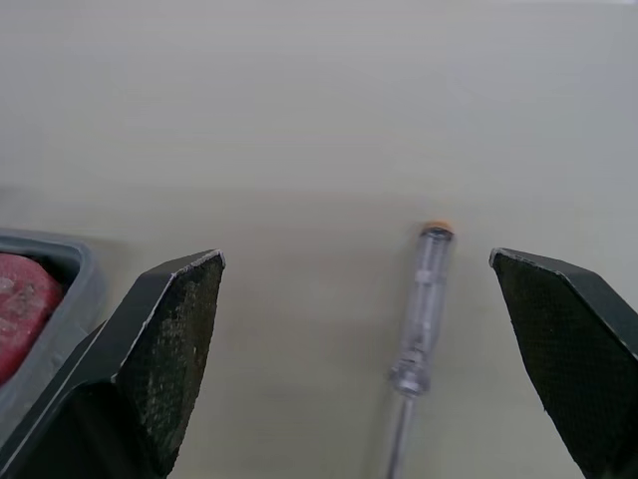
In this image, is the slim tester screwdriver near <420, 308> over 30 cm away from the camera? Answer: no
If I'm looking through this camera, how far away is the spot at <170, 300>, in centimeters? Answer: 6.9
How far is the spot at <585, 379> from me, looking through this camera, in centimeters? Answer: 6.4
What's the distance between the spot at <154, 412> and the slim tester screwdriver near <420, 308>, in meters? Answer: 0.096
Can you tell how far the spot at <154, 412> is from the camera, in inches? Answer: 2.4
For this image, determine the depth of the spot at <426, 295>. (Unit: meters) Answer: 0.138
